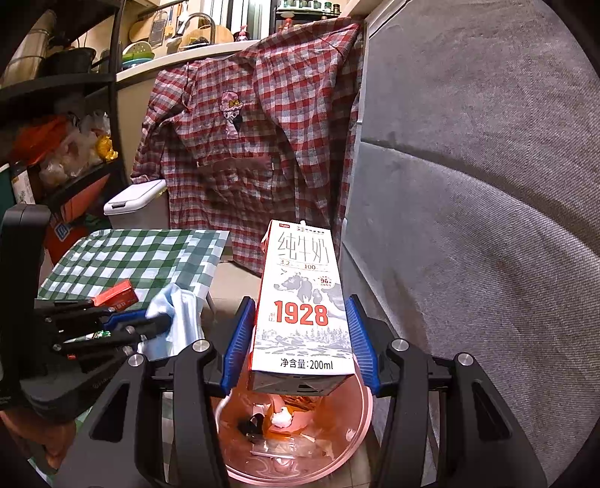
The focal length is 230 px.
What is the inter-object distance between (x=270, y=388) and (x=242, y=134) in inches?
25.52

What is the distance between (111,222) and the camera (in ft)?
1.982

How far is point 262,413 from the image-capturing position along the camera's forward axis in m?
0.411

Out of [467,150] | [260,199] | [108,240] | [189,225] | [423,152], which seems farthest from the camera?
[189,225]

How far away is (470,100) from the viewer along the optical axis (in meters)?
0.105

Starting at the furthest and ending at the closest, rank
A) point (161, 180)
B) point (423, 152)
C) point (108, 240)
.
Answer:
point (161, 180), point (108, 240), point (423, 152)

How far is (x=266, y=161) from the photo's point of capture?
58.0 centimetres

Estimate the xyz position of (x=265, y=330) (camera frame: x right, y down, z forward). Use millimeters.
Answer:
(-16, 39, 100)

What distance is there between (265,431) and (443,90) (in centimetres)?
57.8

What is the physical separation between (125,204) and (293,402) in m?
0.723

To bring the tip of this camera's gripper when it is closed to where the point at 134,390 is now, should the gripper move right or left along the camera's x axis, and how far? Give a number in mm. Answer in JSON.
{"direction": "left", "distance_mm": 54}

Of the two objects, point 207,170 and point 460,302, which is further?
point 207,170

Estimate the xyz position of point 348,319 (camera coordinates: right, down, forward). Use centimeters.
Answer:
(2.5, 3.8, 11.2)

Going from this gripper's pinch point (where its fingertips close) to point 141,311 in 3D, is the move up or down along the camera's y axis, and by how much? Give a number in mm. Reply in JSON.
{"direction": "down", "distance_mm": 19}

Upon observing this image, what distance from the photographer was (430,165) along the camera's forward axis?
173mm

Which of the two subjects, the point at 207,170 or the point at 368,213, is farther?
the point at 207,170

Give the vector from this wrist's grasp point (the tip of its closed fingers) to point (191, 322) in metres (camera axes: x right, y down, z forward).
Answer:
(-0.093, 0.029, 0.044)

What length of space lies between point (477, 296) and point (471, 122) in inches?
4.77

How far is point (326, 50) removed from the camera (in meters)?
0.331

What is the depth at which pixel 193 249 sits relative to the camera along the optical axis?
43.5 centimetres

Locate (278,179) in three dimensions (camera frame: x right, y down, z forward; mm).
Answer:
(-56, -171, 581)

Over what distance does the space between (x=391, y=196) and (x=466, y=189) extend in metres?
0.127

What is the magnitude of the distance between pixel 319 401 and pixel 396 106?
46.5 centimetres

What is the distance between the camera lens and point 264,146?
22.68 inches

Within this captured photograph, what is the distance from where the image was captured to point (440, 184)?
16.3 cm

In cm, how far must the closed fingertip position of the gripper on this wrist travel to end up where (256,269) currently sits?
70.8
